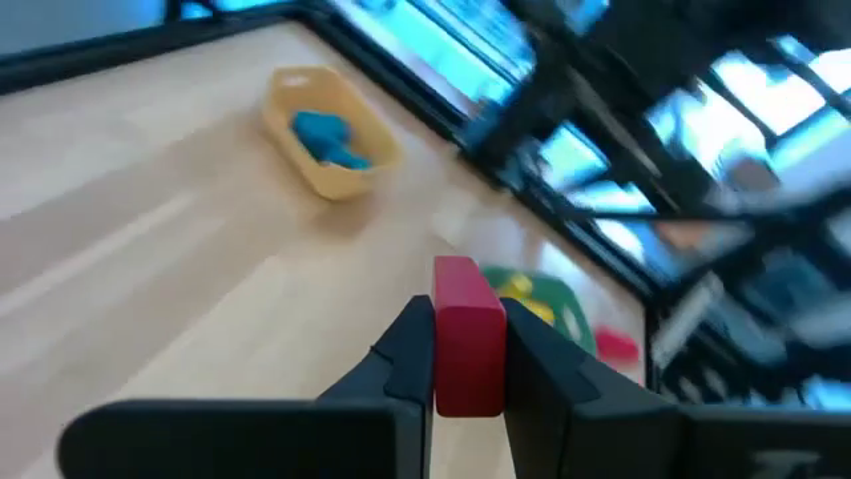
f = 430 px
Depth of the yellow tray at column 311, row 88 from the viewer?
Roughly 49.8 centimetres.
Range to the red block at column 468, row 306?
Somewhere near 8.8 centimetres.
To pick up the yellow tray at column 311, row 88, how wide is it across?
Something like 16.3 centimetres.
